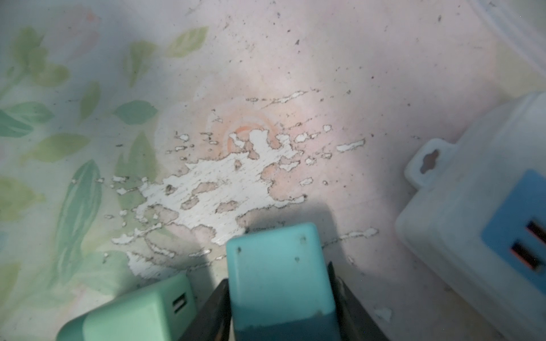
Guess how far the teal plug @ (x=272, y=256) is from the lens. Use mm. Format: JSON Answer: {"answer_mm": 78}
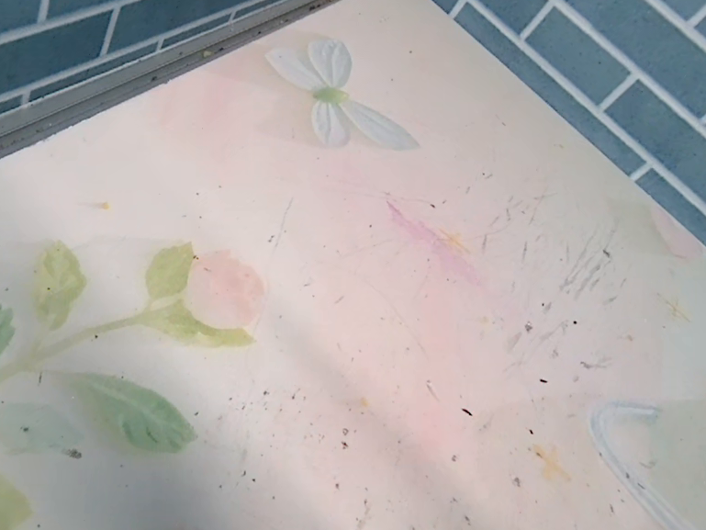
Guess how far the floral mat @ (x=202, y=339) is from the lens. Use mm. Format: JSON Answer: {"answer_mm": 279}
